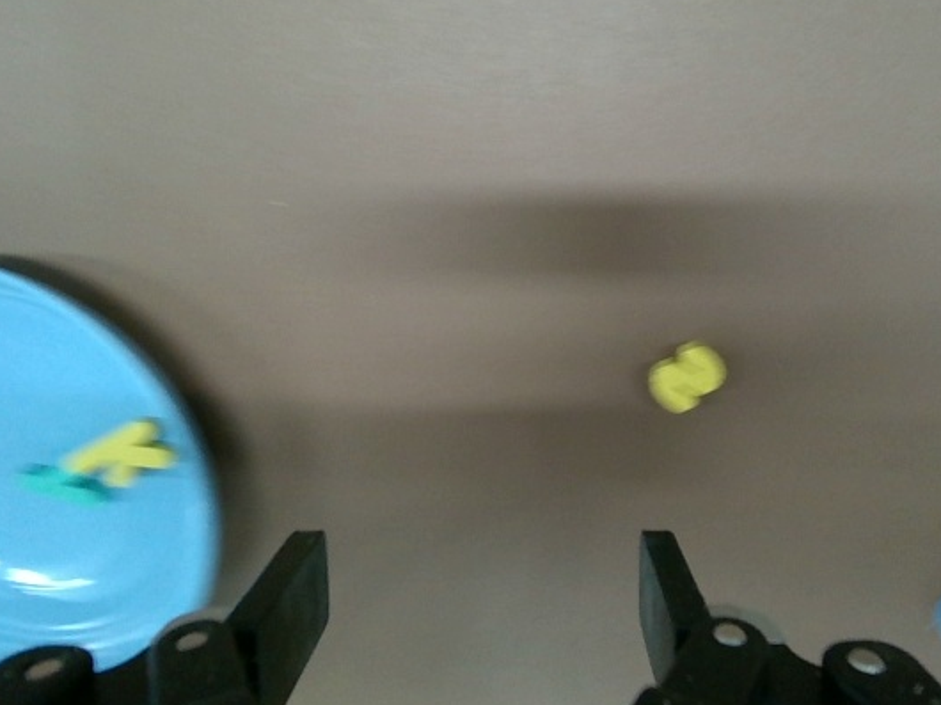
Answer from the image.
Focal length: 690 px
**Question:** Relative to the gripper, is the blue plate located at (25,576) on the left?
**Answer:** Yes

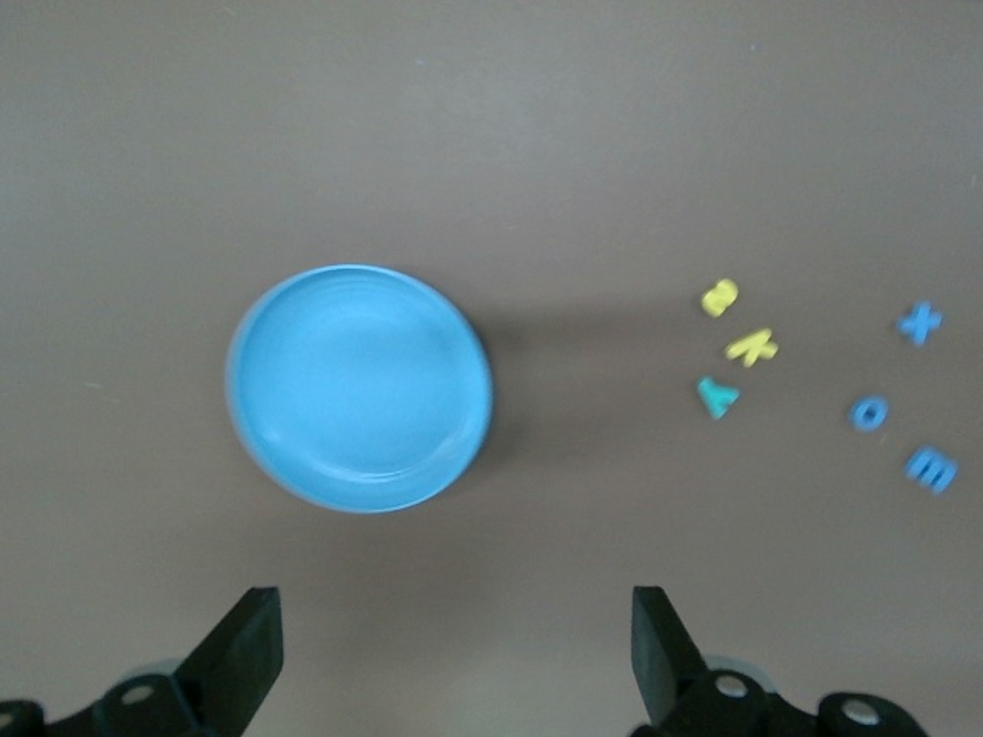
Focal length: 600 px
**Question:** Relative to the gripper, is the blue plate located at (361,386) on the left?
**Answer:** Yes

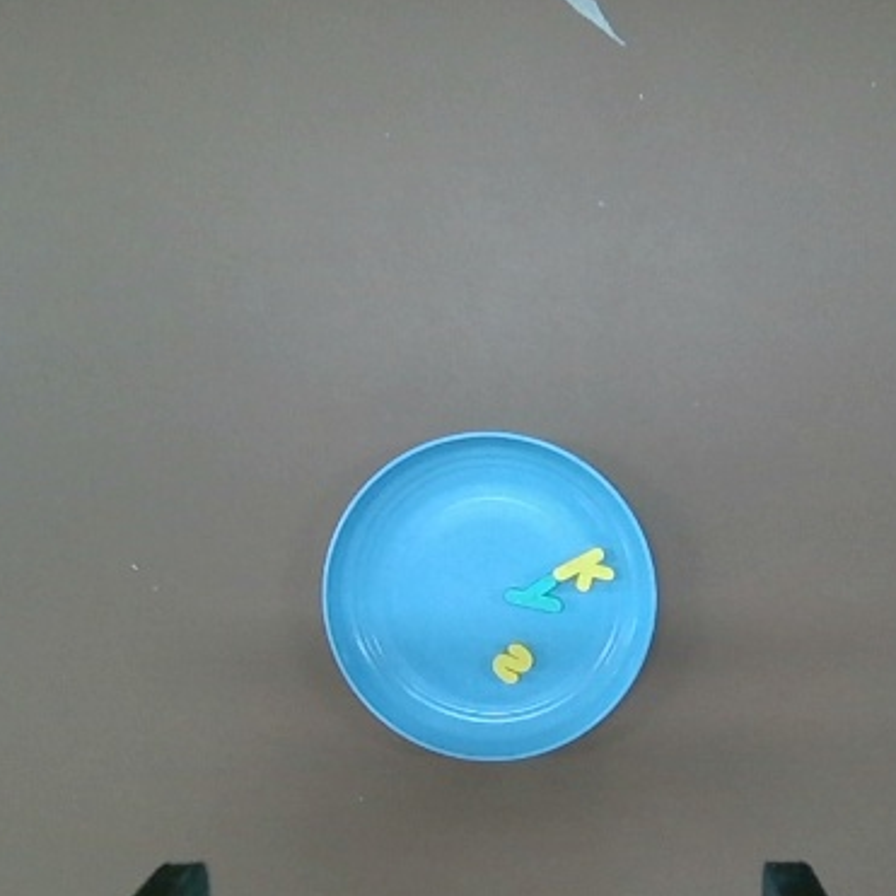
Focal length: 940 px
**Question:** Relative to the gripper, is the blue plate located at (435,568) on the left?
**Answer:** Yes

